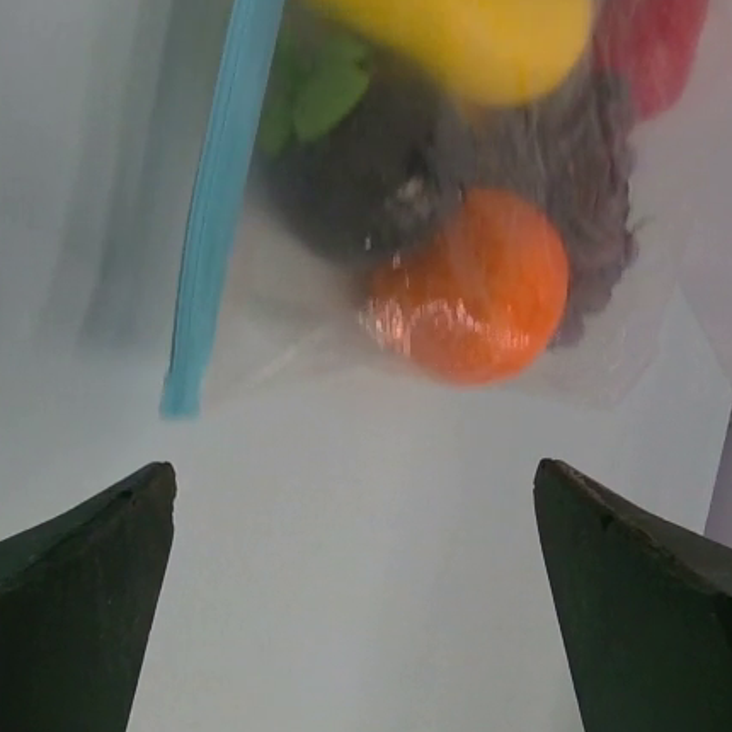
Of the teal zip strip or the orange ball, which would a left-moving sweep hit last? the teal zip strip
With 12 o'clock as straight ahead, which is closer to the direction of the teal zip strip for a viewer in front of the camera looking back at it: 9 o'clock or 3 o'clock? 3 o'clock
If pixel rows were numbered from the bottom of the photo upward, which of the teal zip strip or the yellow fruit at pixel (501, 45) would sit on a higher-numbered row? the yellow fruit
